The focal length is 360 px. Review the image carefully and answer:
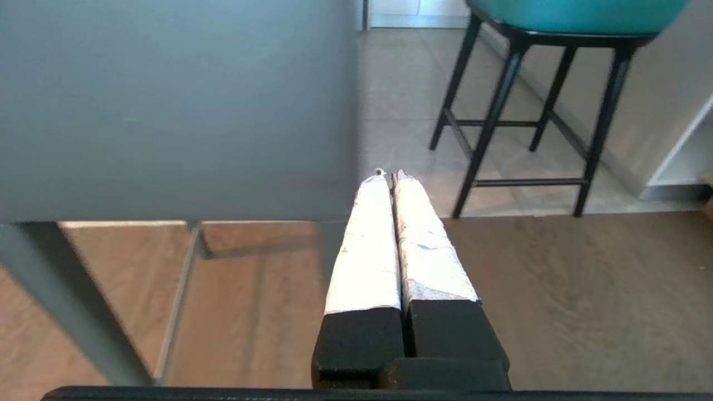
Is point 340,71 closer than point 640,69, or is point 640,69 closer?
point 340,71

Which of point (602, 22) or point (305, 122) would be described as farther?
point (602, 22)

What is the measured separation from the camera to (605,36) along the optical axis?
0.755 meters

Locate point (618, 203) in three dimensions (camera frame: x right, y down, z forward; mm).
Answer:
(857, -5, 1179)

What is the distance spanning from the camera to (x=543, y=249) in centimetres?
102.6

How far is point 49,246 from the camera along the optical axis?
38.3 centimetres

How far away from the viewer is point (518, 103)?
5.473 ft

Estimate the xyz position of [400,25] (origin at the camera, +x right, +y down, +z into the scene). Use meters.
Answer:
(0.288, -1.200, 2.422)

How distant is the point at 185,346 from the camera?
2.596 feet

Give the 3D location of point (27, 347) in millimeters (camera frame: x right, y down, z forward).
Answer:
(-726, 315, 784)

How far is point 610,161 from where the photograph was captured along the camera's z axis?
127.8cm

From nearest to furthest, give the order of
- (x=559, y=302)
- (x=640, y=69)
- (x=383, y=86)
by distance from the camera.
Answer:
1. (x=559, y=302)
2. (x=640, y=69)
3. (x=383, y=86)

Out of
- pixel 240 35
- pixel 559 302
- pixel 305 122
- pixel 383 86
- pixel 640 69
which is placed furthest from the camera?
pixel 383 86

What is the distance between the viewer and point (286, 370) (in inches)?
30.10

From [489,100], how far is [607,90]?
0.826 m

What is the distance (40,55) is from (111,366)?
18.29 inches

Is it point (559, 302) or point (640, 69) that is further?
point (640, 69)

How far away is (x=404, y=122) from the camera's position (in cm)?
153.2

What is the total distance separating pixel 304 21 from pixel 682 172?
1329 mm

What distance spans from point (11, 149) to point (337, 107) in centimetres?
25.6

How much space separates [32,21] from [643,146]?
1386 mm

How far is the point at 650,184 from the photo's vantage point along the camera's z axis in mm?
1082

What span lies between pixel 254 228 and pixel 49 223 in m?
0.672
